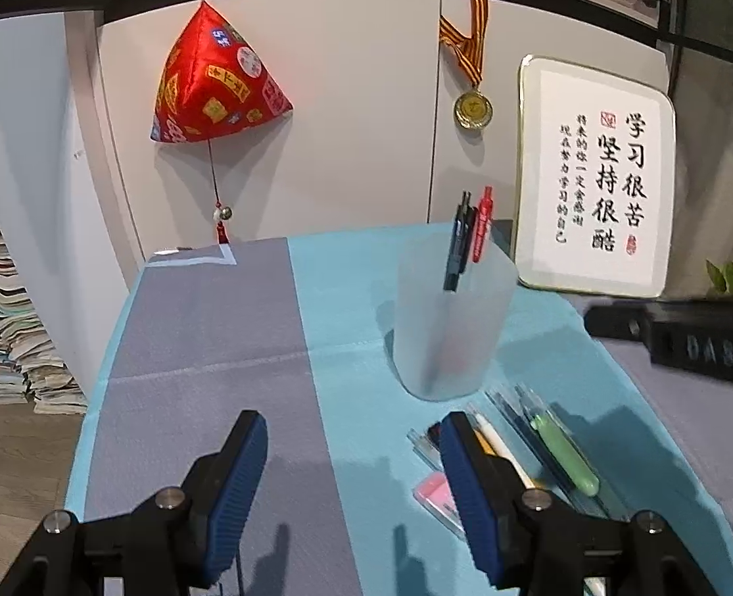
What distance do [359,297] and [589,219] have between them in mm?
245

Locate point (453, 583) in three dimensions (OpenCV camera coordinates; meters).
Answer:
(0.047, 0.149, 0.170)

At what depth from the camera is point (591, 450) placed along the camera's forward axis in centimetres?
23.3

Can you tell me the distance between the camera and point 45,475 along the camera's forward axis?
26.59 inches

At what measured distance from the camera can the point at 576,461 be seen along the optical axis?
213 mm

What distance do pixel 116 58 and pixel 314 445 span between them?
1.974 ft

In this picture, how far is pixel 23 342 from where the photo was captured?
705 mm

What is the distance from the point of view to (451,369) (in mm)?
254

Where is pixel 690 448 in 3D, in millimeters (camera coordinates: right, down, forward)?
(254, 113, 221)

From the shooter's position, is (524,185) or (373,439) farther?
(524,185)

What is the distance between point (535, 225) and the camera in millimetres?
367

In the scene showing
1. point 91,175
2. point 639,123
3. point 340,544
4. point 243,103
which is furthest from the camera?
point 91,175

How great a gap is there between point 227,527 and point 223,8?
24.13 inches

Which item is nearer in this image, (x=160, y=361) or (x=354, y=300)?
(x=160, y=361)

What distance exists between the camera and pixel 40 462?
699 mm

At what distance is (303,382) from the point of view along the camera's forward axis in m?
0.28

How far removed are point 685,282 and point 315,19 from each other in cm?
91.8

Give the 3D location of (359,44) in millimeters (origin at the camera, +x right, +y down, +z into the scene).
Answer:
(-9, -376, 512)

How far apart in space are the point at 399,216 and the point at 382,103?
204 millimetres

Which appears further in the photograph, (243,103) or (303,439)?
(243,103)

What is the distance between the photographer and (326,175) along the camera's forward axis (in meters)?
0.63

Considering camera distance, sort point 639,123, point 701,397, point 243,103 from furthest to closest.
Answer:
1. point 243,103
2. point 639,123
3. point 701,397
